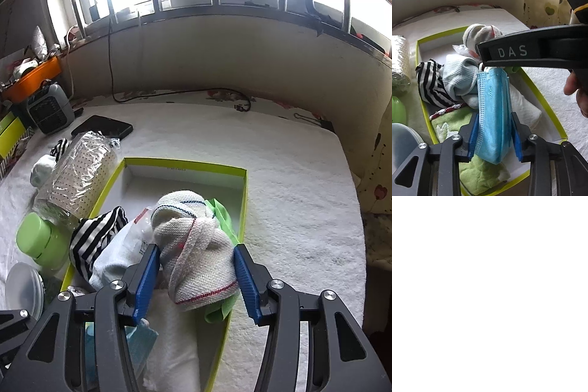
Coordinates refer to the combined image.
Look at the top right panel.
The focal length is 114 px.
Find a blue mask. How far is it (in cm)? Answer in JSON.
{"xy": [493, 108], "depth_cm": 9.2}
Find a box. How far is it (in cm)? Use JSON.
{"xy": [541, 98], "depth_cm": 15.5}
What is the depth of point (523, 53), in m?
0.06
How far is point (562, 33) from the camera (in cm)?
3.8
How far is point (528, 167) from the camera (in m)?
0.12
